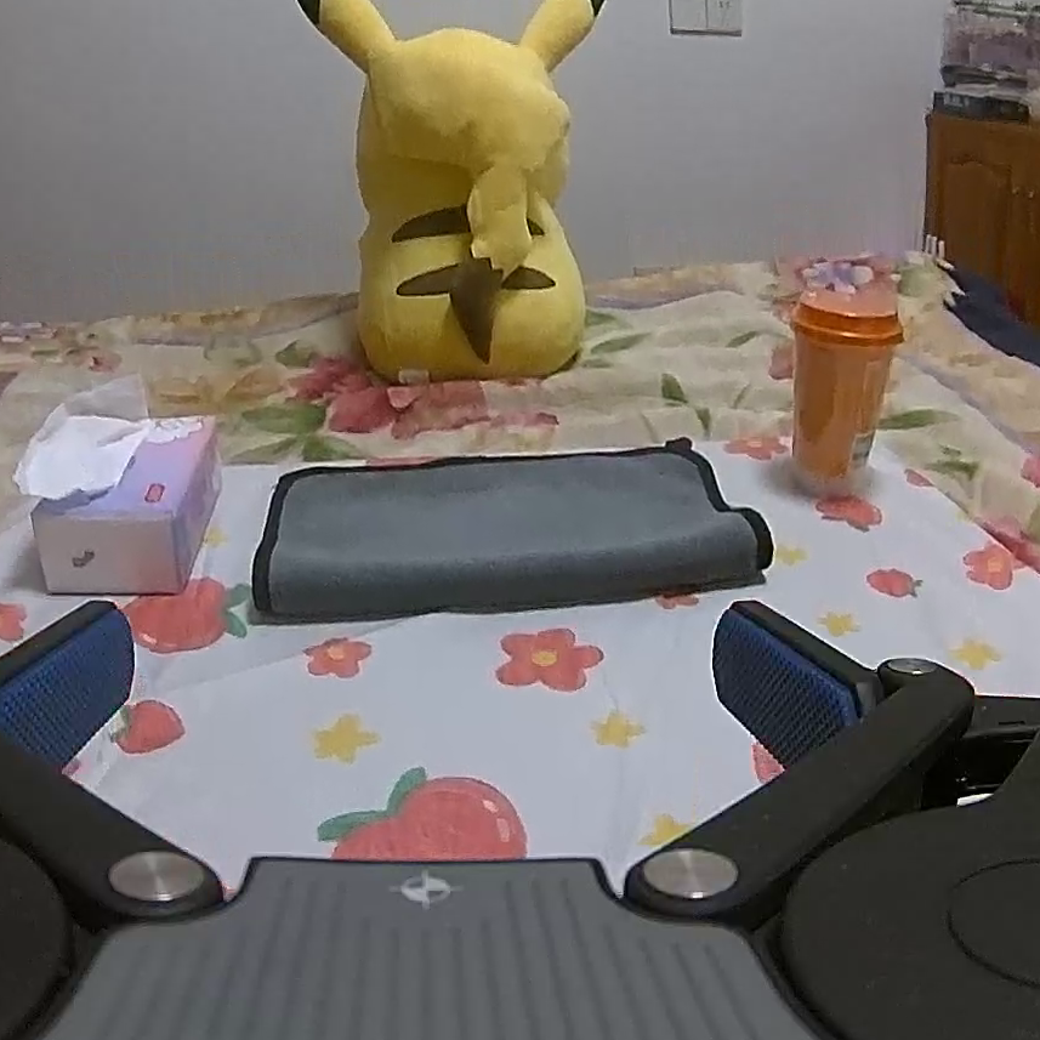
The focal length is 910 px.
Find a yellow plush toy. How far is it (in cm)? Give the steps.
Location: (471, 287)
Edges: (452, 29), (458, 376)
Span in pixels = √((458 − 452)² + (376 − 29)²) = 347 px
Actual span ≈ 35.2 cm
Distance = focal length × actual span / span in pixels = 910 × 35.2 / 347 = 92.3 cm
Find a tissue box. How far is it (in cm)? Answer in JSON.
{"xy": [134, 538], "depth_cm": 50.8}
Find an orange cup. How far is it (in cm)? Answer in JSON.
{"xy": [842, 335], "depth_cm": 56.6}
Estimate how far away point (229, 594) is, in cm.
52.2
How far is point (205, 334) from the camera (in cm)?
110.7
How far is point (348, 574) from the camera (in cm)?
49.7
